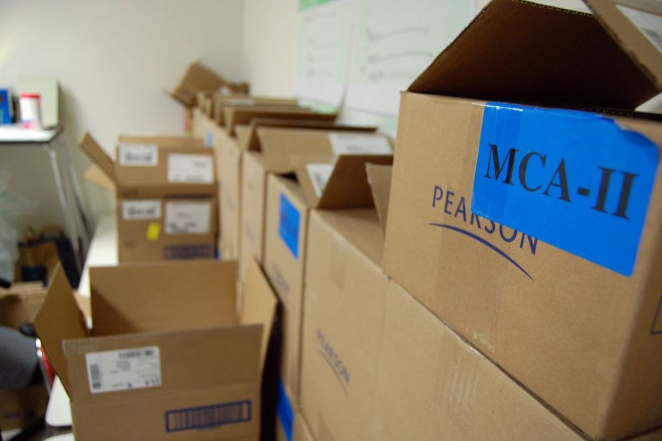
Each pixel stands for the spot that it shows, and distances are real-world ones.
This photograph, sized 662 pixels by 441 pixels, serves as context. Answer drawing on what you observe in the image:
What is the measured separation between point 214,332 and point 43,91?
291 centimetres

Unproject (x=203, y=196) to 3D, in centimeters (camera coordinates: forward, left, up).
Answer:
(201, 56, 11)

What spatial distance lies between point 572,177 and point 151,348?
0.79 meters

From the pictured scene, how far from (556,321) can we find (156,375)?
2.54ft

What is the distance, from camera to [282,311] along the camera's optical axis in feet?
3.40

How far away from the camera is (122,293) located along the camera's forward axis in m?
1.23

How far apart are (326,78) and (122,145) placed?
92cm

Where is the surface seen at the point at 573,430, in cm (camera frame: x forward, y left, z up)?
(32, -17, -14)

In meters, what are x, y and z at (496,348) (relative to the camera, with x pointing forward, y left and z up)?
(0.38, -0.14, -0.11)

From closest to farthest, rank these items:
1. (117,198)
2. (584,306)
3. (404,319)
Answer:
1. (584,306)
2. (404,319)
3. (117,198)

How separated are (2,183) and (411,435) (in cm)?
286

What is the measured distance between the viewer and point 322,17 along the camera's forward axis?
1765mm

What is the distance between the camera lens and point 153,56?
3.26m

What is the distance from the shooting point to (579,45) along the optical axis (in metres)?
0.44

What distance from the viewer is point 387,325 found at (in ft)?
1.81

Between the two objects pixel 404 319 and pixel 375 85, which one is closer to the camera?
pixel 404 319

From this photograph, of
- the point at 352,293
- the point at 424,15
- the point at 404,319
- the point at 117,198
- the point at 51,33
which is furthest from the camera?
the point at 51,33

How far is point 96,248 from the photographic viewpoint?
2.52m

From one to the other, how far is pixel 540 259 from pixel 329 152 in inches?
31.1

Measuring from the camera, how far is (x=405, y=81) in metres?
1.19

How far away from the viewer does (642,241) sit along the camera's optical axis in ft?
0.88

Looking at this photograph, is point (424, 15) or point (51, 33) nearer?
point (424, 15)

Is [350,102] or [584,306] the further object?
[350,102]
